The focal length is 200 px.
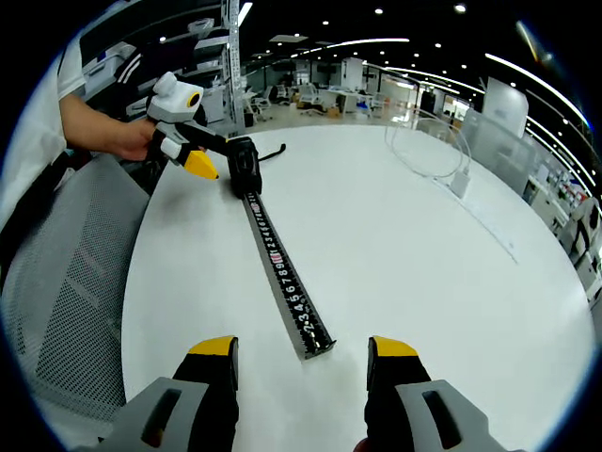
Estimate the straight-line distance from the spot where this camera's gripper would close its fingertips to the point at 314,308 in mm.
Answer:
35

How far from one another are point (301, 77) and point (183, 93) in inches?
235.97

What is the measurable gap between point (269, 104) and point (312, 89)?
1.179m

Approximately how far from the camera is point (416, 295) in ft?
0.585

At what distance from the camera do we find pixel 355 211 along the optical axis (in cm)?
27.1

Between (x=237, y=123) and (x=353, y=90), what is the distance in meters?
4.868

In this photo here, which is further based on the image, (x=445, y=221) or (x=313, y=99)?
(x=313, y=99)

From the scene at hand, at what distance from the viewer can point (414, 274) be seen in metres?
0.196

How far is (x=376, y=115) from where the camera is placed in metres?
4.004

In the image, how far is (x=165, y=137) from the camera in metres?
0.182

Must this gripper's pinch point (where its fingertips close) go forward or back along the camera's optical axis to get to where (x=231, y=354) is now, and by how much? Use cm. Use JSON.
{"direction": "back", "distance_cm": 4.1}

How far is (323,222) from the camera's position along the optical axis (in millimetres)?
255

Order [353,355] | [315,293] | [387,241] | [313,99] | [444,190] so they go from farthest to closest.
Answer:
[313,99] → [444,190] → [387,241] → [315,293] → [353,355]

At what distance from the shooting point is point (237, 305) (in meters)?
0.173

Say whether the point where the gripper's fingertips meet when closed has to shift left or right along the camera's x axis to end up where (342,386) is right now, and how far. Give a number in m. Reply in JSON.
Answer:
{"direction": "right", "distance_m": 0.027}

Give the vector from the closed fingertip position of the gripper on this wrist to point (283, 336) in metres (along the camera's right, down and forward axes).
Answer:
(-0.021, 0.020, 0.028)

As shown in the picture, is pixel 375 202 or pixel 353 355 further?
pixel 375 202

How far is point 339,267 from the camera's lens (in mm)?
205

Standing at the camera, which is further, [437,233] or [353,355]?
[437,233]

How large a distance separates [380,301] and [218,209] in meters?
0.252

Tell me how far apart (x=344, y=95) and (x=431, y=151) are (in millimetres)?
4508

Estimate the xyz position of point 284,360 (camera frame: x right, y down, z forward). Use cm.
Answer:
(-1.5, 9.7, 13.9)

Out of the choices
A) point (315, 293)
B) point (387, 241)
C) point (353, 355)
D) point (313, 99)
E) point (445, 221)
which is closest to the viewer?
point (353, 355)

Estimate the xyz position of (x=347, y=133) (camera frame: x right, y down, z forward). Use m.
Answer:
(0.142, -0.343, 0.569)

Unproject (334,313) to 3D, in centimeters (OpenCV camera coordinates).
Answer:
(2.8, 6.6, 17.0)

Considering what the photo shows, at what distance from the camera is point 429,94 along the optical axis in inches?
144.10

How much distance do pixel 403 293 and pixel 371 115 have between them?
16.758 feet
